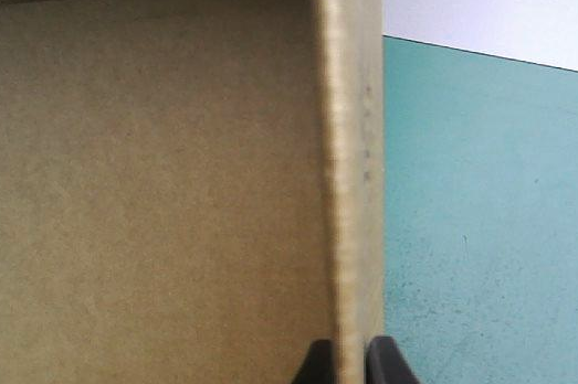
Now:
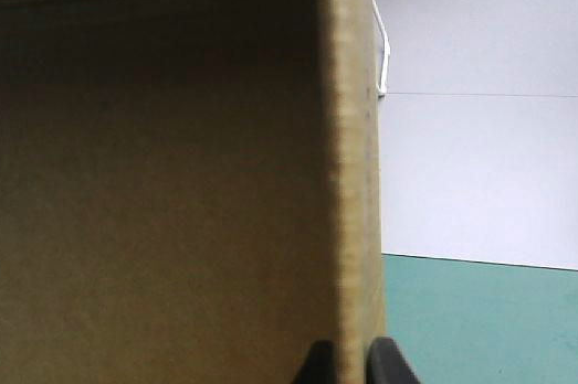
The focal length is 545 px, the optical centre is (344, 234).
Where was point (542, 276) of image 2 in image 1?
out of view
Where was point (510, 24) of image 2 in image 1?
out of view
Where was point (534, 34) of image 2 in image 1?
out of view
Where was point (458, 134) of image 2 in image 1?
out of view
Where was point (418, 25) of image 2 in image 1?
out of view
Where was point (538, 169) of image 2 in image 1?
out of view
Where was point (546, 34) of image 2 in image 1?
out of view
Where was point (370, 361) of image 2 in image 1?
on the gripper
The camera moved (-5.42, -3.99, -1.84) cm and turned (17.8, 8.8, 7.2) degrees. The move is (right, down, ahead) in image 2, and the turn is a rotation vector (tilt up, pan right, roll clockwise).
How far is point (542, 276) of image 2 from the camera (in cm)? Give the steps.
Same point in image 1: out of view, so can't triangulate
Depth ≈ 61.9 cm
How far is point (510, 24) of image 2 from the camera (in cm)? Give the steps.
Same point in image 1: out of view, so can't triangulate
Depth ≈ 90.1 cm
